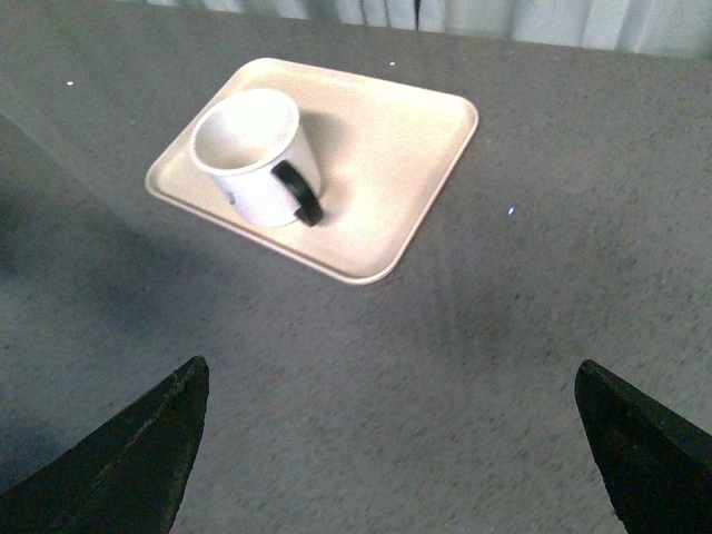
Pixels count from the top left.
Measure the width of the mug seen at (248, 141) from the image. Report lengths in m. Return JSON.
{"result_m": 0.084}

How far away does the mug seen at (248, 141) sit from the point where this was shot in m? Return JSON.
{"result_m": 0.400}

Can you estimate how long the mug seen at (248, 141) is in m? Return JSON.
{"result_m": 0.120}

